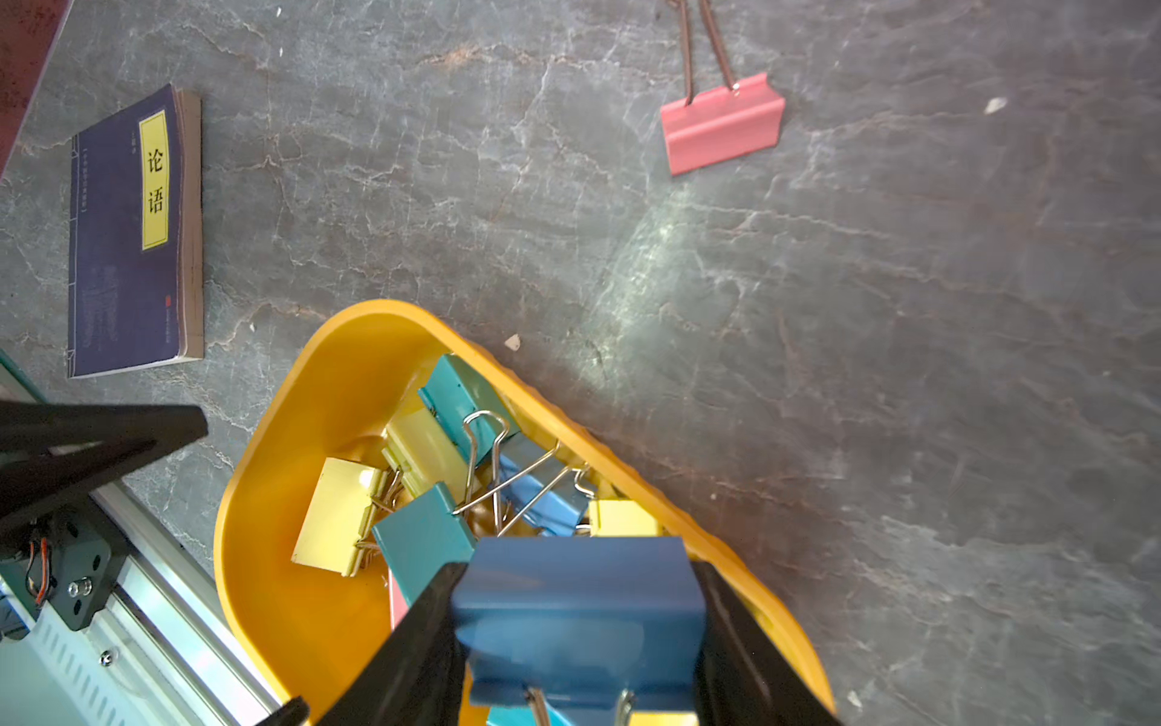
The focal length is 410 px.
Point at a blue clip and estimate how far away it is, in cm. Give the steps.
Location: (457, 391)
Edge pixels: (436, 365), (491, 442)
Size in pixels = sqrt((491 - 436)**2 + (442 - 365)**2) = 95 px
Actual size ~ 4.8 cm
Depth = focal length * actual size / size in pixels = 410 * 4.8 / 95 = 20.7 cm
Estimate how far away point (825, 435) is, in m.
0.186
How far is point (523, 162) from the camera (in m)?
0.235
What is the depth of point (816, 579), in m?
0.184
